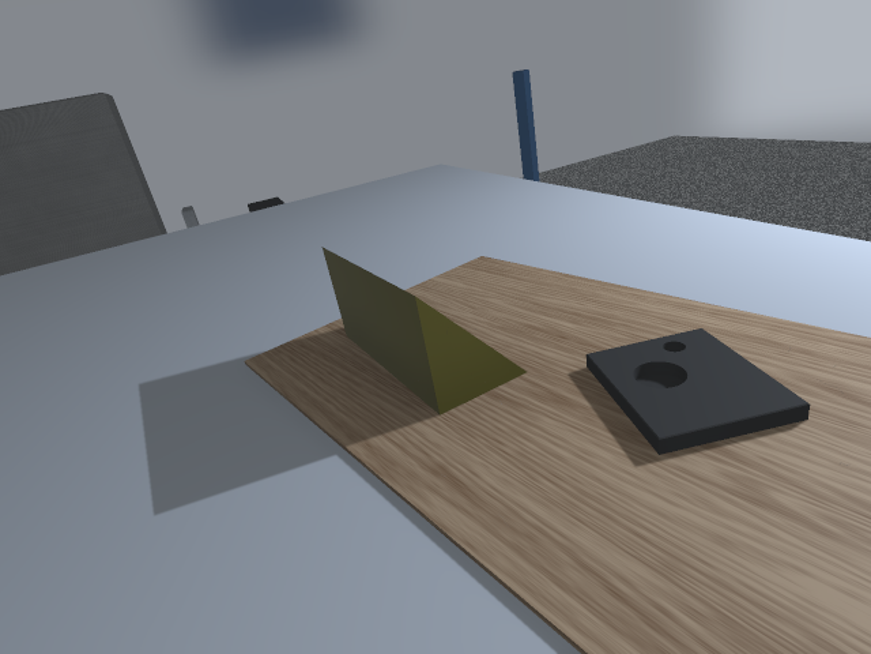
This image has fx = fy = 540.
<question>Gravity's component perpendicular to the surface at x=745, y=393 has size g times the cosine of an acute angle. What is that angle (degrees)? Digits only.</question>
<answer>0</answer>
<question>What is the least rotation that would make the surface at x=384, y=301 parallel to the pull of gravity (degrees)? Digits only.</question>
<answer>0</answer>
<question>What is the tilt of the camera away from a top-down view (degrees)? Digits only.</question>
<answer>65</answer>
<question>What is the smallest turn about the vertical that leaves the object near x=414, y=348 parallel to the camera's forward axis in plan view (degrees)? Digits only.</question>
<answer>25</answer>
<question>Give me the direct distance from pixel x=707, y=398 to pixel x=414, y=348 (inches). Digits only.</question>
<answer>5</answer>
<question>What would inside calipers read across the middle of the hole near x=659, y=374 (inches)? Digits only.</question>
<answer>1</answer>
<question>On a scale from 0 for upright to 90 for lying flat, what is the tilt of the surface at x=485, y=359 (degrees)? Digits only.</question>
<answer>0</answer>
